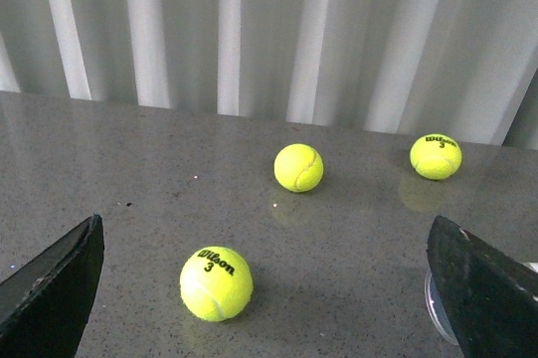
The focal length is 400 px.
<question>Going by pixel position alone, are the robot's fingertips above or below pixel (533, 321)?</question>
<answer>Above.</answer>
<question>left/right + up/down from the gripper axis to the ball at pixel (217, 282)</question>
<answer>Left 17mm / down 206mm.</answer>
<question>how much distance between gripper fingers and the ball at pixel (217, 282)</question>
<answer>265mm.</answer>
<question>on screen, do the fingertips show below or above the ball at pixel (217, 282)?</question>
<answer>Above.</answer>
